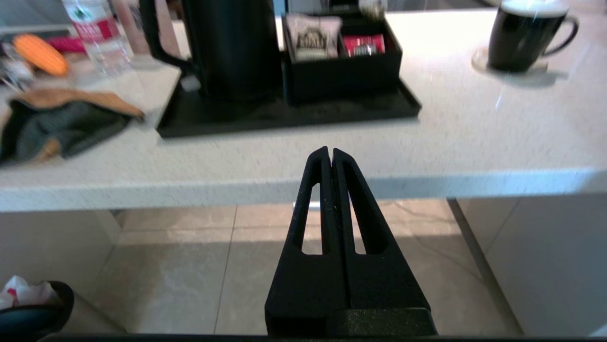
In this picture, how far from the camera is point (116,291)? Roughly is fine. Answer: Roughly 1159 mm from the viewpoint.
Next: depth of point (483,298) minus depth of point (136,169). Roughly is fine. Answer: By about 751 mm.
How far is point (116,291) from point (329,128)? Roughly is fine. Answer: It's about 1176 mm.
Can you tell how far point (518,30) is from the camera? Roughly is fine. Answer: The camera is 466 mm from point (518,30).
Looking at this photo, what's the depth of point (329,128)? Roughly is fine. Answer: Looks like 398 mm.
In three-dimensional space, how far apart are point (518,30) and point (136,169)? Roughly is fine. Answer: Looks like 579 mm.
